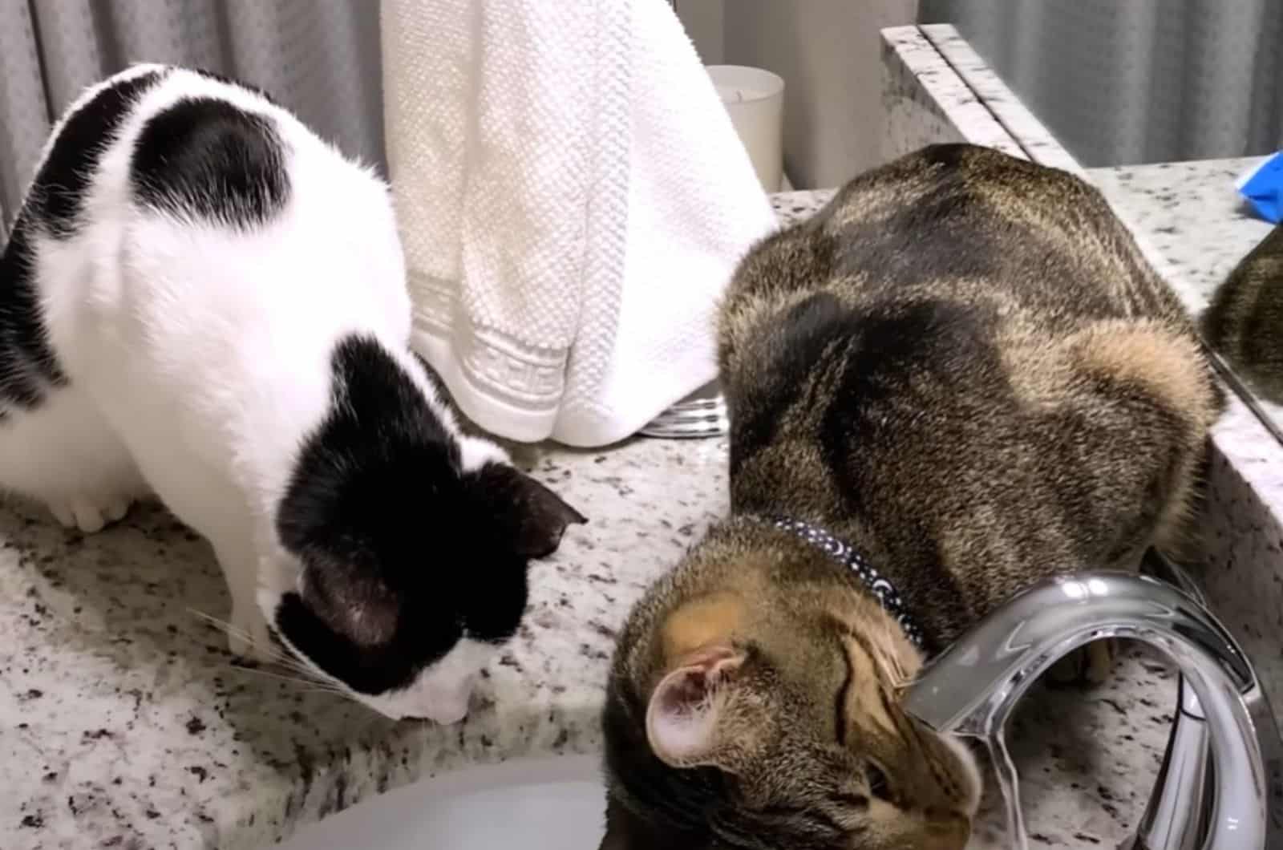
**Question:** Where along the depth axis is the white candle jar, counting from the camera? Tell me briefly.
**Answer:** The white candle jar appears at a camera distance of 1.389 m.

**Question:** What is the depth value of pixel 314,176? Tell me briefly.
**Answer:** From the viewpoint of this photo, pixel 314,176 is 0.997 m away.

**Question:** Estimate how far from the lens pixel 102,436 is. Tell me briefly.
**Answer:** The depth of pixel 102,436 is 1.022 m.

